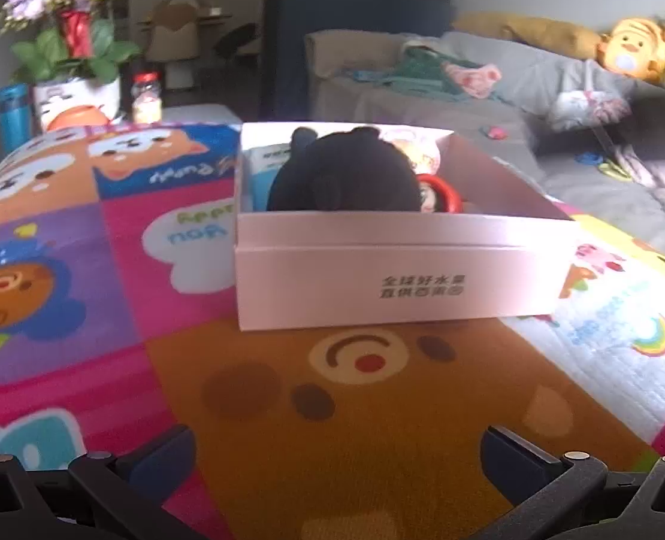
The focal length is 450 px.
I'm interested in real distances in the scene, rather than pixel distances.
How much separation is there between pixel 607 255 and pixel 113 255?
0.41m

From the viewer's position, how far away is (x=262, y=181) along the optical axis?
0.992ft

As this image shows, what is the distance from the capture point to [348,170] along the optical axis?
21.7 centimetres

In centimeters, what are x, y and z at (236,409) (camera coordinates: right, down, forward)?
(-4.3, 6.2, 19.0)

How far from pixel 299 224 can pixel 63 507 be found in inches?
6.30

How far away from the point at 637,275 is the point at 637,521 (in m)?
0.34

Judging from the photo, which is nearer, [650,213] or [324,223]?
[324,223]

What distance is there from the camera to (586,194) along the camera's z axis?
0.79 m

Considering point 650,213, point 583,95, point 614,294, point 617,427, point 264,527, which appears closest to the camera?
point 264,527

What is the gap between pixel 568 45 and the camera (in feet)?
4.34

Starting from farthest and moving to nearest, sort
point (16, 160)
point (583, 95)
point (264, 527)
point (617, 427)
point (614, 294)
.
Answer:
point (583, 95), point (16, 160), point (614, 294), point (617, 427), point (264, 527)

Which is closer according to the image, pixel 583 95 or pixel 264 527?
pixel 264 527

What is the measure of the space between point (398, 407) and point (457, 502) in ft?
0.18

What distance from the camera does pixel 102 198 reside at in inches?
14.37

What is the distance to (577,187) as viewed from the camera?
817 mm

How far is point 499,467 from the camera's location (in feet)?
0.39

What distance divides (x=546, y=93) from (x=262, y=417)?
1.69m

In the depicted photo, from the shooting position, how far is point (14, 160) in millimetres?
470

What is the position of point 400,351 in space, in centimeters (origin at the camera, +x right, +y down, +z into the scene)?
(3.6, 4.2, 23.0)

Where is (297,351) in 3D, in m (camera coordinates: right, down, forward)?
(-0.018, 0.041, 0.226)

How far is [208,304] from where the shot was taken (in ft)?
0.84

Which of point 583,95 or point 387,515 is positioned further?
point 583,95

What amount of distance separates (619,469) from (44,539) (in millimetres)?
223
